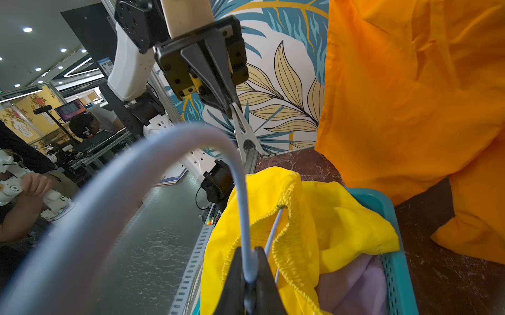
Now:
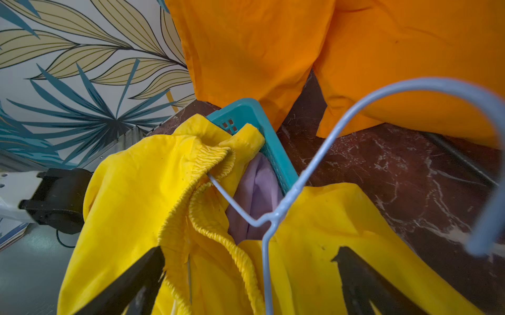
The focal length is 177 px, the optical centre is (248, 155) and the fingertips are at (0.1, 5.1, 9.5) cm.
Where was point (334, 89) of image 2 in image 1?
[469, 206]
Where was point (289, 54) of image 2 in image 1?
[424, 155]
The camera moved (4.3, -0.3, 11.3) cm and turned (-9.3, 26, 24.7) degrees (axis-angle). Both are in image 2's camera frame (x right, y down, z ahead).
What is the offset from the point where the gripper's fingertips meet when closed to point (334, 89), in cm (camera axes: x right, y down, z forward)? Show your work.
Same point in image 1: (469, 206)
Lens distortion: small, but non-square pixels can throw off triangulation
Depth by eye ≈ 26.4 cm
Right of the camera ≈ 12.9 cm
Down from the camera ≈ -9.2 cm
Offset = (right, down, depth) − fingertips = (12.9, -9.2, 26.4) − (0.1, 5.1, 9.5) = (12.8, -14.3, 16.9) cm
Would the fingertips close on that exact spot? no
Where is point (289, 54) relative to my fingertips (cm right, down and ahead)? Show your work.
Same point in image 1: (424, 155)
Lens distortion: small, but non-square pixels can throw off triangulation
Depth by eye ≈ 27.1 cm
Right of the camera ≈ 6.3 cm
Down from the camera ≈ -14.3 cm
Offset = (right, down, depth) − fingertips = (6.3, -14.3, 27.1) − (0.1, 5.1, 9.5) = (6.2, -19.4, 17.6) cm
Would the fingertips close on that exact spot? no
